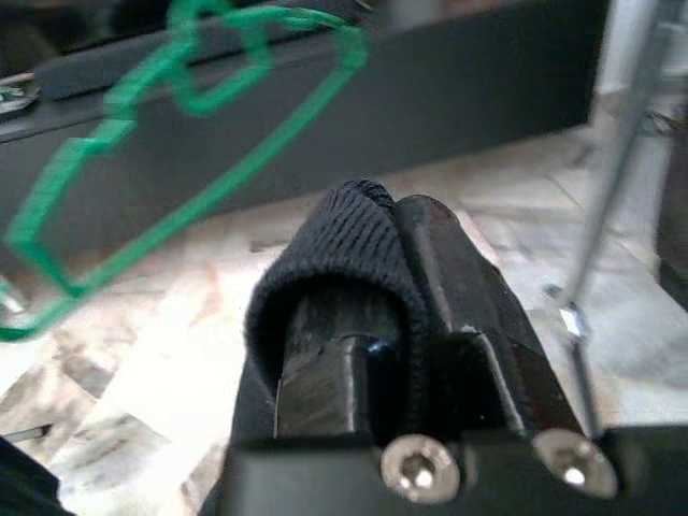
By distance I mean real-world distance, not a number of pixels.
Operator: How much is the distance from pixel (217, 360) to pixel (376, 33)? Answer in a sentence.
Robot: In the real scene, pixel (217, 360) and pixel (376, 33) are separated by 82.9 centimetres, point to point.
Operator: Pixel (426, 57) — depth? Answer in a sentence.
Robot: Looking through the camera, pixel (426, 57) is about 92.8 centimetres away.
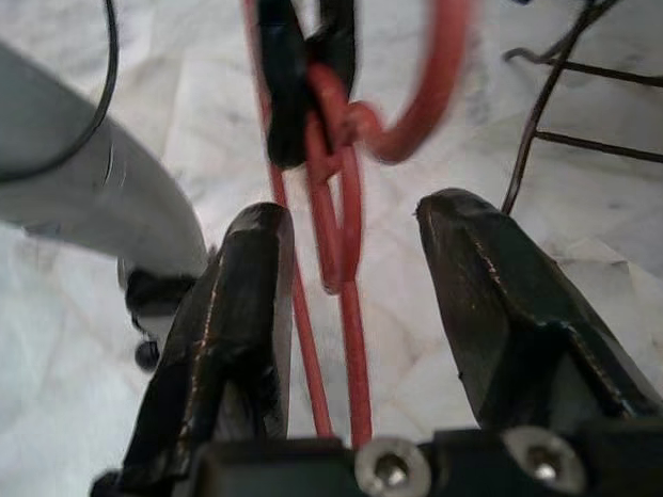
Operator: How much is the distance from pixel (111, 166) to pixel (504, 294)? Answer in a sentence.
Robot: In the real scene, pixel (111, 166) and pixel (504, 294) are separated by 26.0 centimetres, point to point.
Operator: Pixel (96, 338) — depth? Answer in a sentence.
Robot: Looking through the camera, pixel (96, 338) is about 82.8 centimetres away.
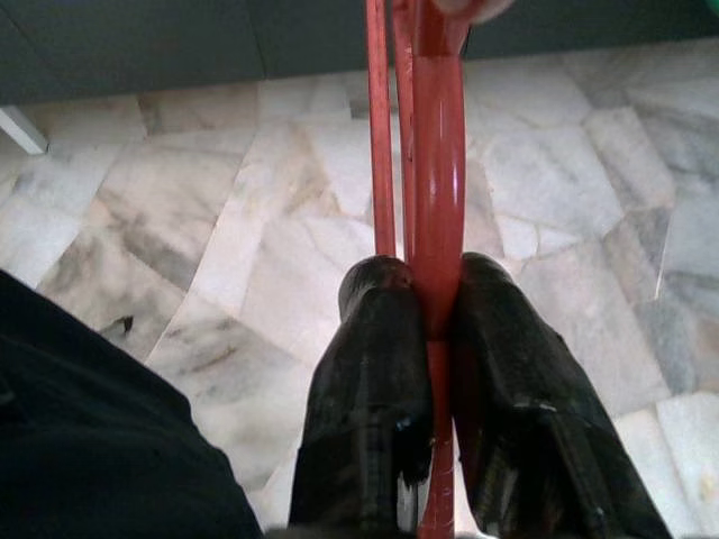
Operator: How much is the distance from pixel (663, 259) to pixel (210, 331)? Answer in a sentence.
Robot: In the real scene, pixel (663, 259) and pixel (210, 331) are separated by 90.3 centimetres, point to point.
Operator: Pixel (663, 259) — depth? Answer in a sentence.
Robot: Looking through the camera, pixel (663, 259) is about 89.0 centimetres away.
